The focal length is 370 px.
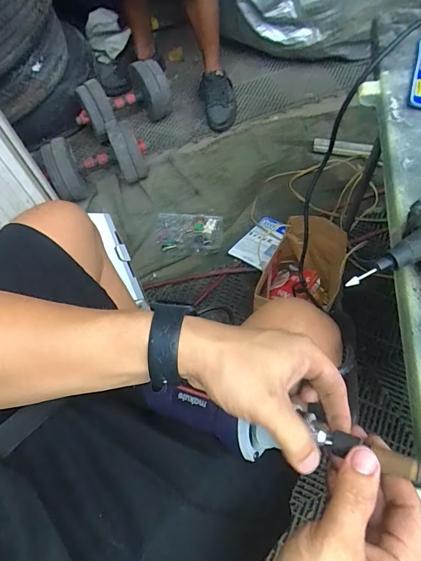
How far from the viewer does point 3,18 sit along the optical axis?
0.99 m

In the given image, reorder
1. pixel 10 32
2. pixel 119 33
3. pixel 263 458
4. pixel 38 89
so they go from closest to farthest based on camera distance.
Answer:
1. pixel 263 458
2. pixel 10 32
3. pixel 38 89
4. pixel 119 33

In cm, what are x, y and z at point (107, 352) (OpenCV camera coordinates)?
(-7.4, 5.1, 26.7)

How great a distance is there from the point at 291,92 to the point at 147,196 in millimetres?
743

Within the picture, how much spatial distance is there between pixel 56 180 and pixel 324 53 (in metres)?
1.12

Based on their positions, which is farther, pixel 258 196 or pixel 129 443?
pixel 258 196

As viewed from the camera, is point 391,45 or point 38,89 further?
point 38,89

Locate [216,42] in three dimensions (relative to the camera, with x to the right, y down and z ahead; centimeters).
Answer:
(2.2, -91.1, 142.3)

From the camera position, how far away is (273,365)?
257 mm

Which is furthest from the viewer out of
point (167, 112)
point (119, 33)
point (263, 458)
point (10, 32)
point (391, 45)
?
point (119, 33)

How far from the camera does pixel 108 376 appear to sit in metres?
0.28

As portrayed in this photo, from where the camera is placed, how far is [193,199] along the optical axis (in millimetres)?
1207

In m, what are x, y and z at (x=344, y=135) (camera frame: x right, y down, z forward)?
(0.486, -0.526, 1.347)

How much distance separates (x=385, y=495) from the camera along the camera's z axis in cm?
25.5

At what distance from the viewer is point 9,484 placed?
11.10 inches

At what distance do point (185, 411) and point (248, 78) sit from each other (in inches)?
59.49

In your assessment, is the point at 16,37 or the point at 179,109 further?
the point at 179,109

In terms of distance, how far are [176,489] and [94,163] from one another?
3.746ft

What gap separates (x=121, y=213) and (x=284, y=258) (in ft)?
1.82

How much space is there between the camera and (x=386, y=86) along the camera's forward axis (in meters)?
0.46

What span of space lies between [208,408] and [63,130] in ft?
4.25

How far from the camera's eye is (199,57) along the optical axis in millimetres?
1628

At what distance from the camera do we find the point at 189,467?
0.31 meters
